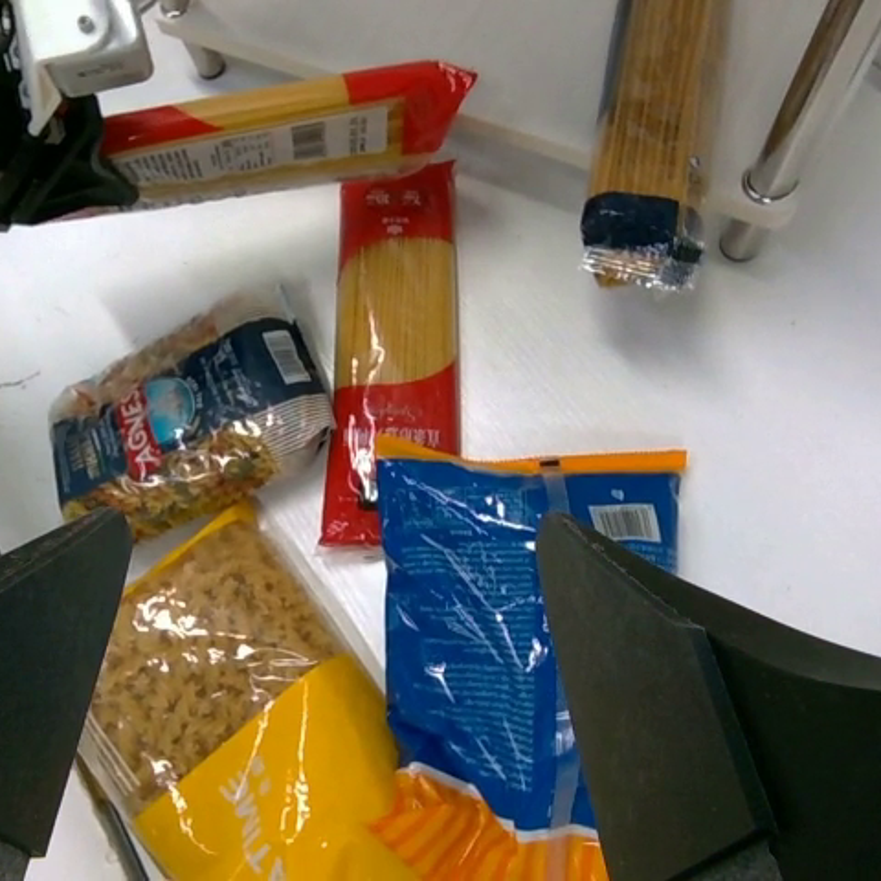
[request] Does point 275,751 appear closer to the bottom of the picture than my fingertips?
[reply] Yes.
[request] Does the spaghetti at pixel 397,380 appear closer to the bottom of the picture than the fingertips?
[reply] No.
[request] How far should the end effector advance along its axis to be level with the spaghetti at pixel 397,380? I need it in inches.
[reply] Depth-wise, along the approach, the spaghetti at pixel 397,380 lies in front of the fingers by 9.9 in.
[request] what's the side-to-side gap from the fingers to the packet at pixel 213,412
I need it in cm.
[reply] The lateral shift required before the jaws line up with the packet at pixel 213,412 is 8.7 cm left.
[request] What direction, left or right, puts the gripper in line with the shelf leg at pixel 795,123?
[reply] To reach the shelf leg at pixel 795,123, the hand has to go right.
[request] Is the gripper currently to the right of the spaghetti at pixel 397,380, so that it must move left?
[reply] No.
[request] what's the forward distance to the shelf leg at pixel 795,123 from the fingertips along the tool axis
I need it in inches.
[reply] The along-axis distance from the fingertips to the shelf leg at pixel 795,123 works out to 10.7 in.
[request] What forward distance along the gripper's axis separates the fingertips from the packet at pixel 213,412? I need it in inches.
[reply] The gripper's remaining advance to be level with the packet at pixel 213,412 is 8.8 in.
